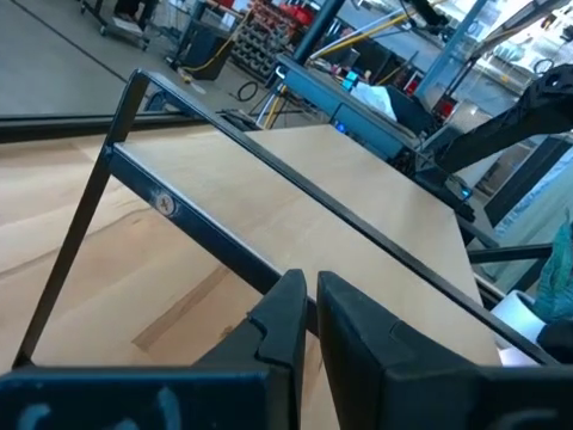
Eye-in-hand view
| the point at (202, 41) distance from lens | 348.7 cm |
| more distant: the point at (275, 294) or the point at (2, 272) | The point at (2, 272) |
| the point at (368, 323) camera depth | 7.3 cm |
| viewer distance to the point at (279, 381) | 3.4 cm |
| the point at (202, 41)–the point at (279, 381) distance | 387.7 cm |
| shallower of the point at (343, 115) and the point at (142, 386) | The point at (142, 386) |
